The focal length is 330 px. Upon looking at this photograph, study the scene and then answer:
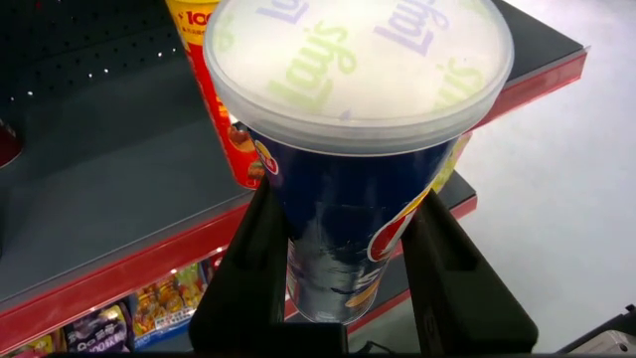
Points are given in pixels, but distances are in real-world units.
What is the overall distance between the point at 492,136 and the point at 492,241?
1.882 feet

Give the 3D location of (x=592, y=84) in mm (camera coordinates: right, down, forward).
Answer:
(1539, -569, 1797)

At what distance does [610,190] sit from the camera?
1.442m

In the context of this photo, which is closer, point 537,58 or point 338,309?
point 338,309

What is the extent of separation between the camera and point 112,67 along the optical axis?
0.458 meters

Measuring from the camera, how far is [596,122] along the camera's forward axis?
1647 mm

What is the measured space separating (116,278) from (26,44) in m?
0.330

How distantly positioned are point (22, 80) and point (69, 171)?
0.172m

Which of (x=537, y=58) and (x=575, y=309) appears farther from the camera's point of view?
(x=575, y=309)

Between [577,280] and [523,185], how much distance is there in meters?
0.434

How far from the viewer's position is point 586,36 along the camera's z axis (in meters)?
2.022

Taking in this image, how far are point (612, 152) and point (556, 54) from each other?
5.013ft

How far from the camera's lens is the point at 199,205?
12.99 inches

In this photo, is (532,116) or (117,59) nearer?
(117,59)

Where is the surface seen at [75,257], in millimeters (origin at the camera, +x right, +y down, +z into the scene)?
(-232, 68, 302)

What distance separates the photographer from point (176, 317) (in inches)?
25.04

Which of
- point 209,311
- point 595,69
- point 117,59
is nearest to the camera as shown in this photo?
point 209,311

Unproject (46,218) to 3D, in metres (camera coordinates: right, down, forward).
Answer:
(-0.283, 0.034, 0.328)

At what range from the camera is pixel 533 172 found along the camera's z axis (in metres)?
1.490

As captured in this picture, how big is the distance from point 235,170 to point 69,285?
0.180m

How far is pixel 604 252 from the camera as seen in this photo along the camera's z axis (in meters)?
1.293

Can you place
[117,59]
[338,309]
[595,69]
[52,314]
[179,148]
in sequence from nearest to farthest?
1. [338,309]
2. [52,314]
3. [179,148]
4. [117,59]
5. [595,69]

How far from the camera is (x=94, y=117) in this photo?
417mm
